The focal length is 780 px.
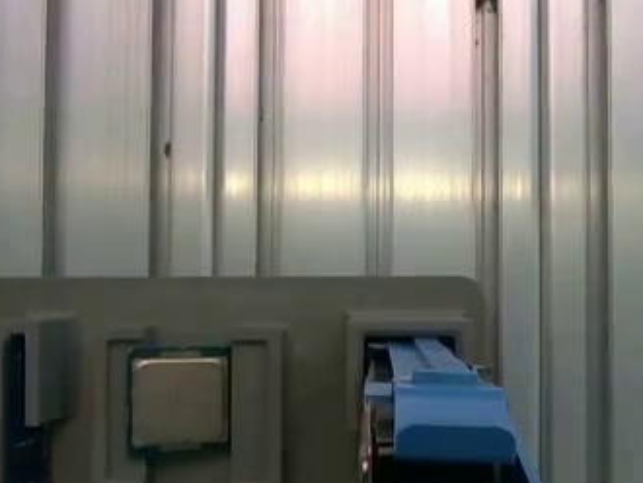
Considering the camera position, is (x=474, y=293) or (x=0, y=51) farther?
(x=0, y=51)

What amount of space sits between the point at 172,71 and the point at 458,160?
0.368 feet

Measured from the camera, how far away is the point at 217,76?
295 millimetres

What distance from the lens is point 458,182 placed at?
282 mm

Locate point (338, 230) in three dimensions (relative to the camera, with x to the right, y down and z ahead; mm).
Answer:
(7, -4, 285)

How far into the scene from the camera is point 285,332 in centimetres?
27.3

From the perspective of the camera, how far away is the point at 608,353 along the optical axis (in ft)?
0.899

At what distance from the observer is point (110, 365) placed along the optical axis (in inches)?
10.67

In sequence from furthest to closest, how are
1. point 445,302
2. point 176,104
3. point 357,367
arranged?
point 176,104
point 445,302
point 357,367

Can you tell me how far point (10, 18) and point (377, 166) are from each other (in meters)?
0.149

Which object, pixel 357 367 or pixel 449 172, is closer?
pixel 357 367

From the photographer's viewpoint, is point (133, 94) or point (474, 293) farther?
point (133, 94)

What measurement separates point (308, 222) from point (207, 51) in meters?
0.074

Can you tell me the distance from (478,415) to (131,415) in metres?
0.177

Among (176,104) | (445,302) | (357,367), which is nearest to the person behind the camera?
(357,367)

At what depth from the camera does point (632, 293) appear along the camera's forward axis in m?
0.275

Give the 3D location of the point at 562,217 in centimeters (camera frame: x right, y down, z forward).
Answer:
(8.8, -0.9, 27.9)

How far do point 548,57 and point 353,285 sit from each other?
111 millimetres

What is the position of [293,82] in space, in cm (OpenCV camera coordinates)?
(-1.0, -5.9, 29.0)

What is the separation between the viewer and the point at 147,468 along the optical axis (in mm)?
271

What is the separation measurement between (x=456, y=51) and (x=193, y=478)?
7.14 inches

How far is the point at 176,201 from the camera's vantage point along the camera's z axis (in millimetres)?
291

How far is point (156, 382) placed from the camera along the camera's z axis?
26.7 cm
